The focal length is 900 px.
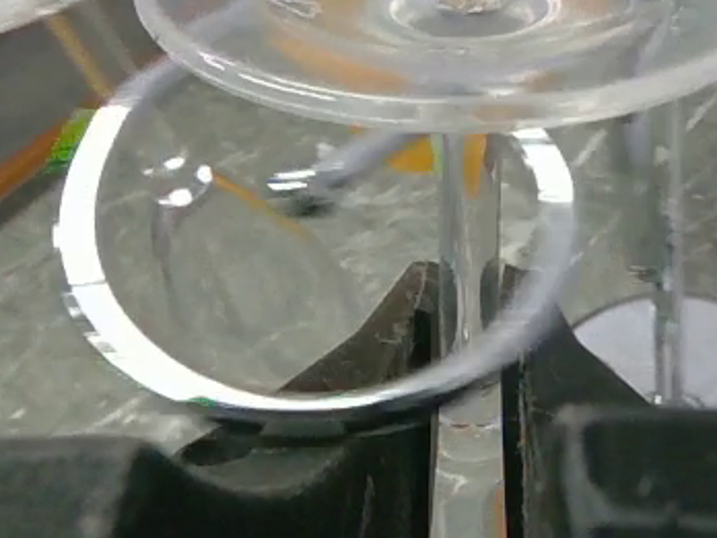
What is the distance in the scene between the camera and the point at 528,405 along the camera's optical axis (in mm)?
88

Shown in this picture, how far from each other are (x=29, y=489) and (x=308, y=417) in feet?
0.17

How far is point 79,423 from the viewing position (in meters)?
0.51

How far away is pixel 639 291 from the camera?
1.448ft

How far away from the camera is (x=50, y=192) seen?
0.61 m

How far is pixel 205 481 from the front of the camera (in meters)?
0.04

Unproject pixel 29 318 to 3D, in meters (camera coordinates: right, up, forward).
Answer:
(-0.185, -0.026, 0.558)

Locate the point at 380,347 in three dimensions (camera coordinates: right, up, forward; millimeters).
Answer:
(3, -9, 109)

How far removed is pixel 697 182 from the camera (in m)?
0.47

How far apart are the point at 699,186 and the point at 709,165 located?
0.052 ft

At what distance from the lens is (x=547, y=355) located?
103mm

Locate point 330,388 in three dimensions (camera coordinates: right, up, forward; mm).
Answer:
(-2, -12, 97)

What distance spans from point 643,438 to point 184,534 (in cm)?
2.2

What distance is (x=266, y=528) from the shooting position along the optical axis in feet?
0.16

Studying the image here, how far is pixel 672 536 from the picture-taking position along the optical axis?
3.2cm
